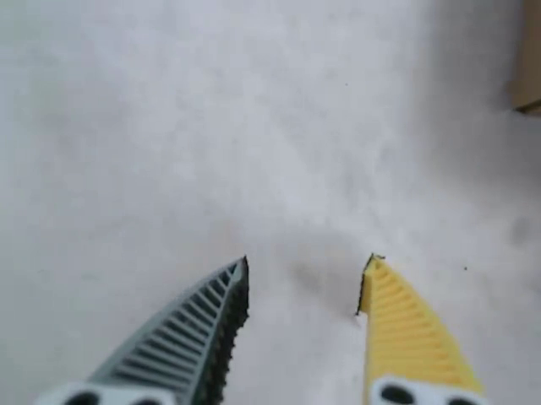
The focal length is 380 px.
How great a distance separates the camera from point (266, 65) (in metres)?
0.14

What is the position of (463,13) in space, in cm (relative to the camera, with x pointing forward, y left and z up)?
(13.4, -6.7, 6.7)

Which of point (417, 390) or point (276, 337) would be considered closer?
point (417, 390)

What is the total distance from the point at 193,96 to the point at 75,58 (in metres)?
0.05

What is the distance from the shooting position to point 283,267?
14.2cm

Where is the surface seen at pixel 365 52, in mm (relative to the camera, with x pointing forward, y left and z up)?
(136, -34, 54)

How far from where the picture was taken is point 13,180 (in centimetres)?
14.6

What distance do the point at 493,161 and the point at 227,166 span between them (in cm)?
9.5

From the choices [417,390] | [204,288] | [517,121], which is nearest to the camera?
[417,390]

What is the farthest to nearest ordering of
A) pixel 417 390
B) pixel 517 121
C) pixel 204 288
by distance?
pixel 517 121, pixel 204 288, pixel 417 390

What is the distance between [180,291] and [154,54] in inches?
3.49

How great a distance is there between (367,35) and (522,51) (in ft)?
0.18

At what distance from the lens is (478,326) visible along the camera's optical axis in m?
0.14

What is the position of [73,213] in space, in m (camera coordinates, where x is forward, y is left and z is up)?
(0.145, 0.075, -0.004)

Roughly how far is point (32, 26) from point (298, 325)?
150 millimetres

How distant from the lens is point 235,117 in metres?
0.14

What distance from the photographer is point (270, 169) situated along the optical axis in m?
0.14

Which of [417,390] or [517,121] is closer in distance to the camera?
[417,390]

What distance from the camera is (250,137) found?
140 millimetres

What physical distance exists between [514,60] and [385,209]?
68 millimetres

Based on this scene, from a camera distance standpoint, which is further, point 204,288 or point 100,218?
point 100,218

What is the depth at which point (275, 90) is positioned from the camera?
5.47 inches

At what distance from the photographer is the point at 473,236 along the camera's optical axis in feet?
0.45
